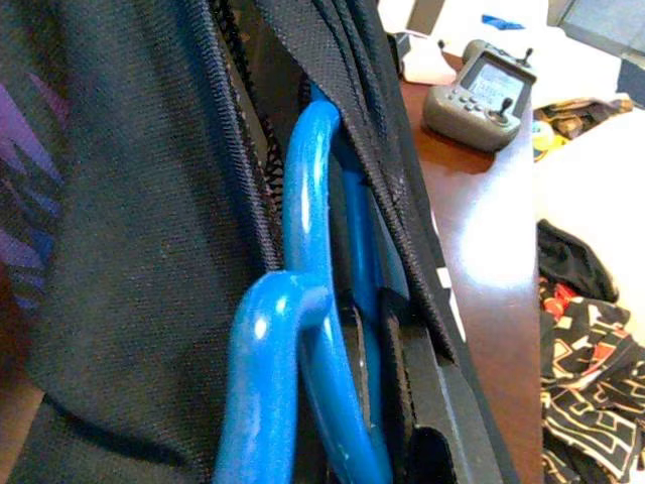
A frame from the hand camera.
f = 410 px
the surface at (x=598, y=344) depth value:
49.3 cm.
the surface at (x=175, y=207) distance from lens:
9.8 cm.
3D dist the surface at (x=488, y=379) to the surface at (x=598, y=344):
33.1 cm.
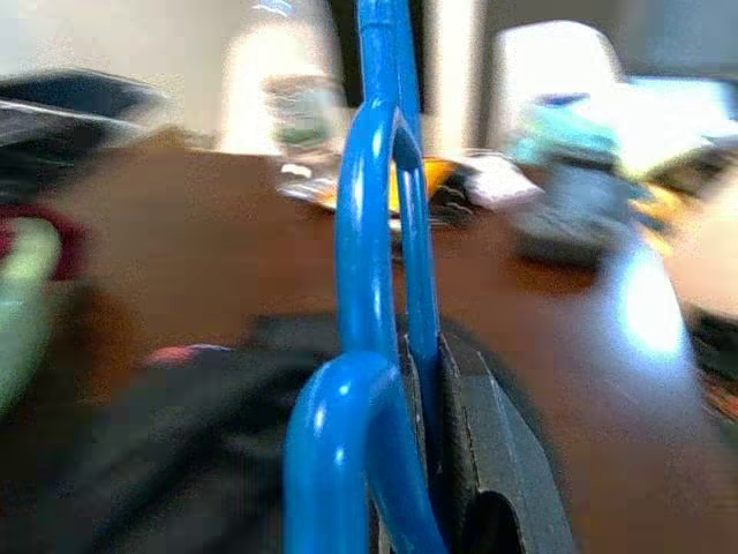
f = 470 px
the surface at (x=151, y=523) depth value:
21.6 cm.
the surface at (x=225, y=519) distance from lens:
21.8 cm.
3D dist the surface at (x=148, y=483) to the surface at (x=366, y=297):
21.6 cm.
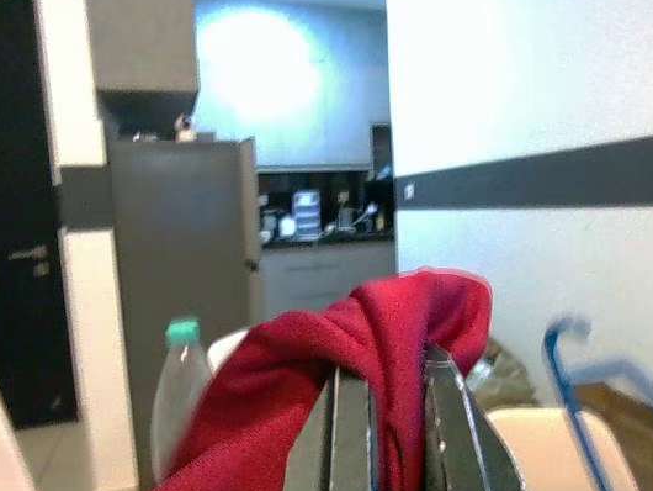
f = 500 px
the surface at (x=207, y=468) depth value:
9.8 cm.
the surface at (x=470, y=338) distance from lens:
11.5 cm.
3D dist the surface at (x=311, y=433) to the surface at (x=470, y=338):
5.2 cm.
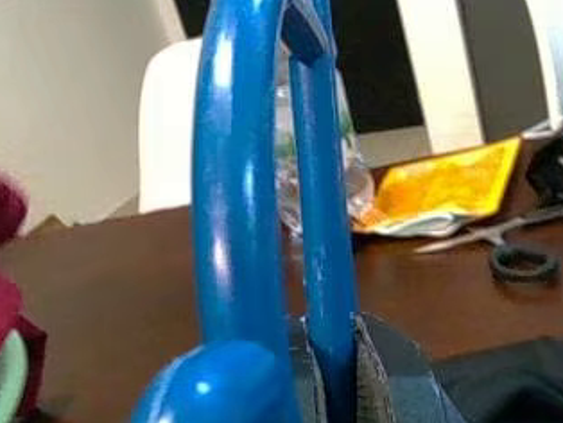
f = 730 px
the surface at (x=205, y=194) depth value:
6.5 cm.
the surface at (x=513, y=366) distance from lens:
32.4 cm.
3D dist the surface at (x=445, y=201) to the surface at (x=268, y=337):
52.1 cm.
